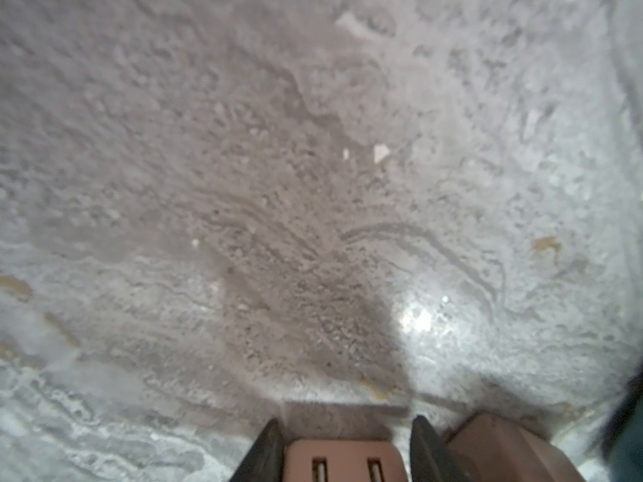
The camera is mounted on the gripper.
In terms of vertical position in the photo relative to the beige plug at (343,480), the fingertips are further up.
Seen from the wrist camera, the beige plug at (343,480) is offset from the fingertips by 0.1 cm to the left.
